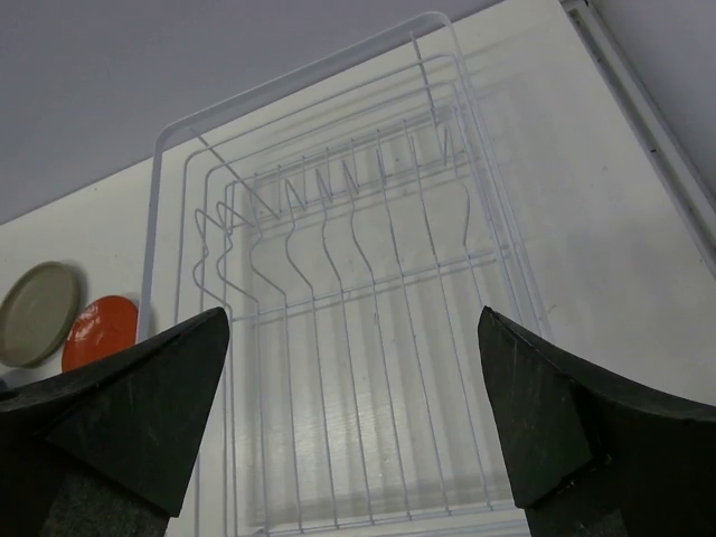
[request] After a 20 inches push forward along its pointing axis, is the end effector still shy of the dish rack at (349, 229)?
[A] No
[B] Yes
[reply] A
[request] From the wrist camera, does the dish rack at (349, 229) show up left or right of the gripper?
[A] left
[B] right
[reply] A
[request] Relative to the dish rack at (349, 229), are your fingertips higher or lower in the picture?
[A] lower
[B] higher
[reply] A
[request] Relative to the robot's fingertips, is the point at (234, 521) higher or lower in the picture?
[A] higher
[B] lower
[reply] B
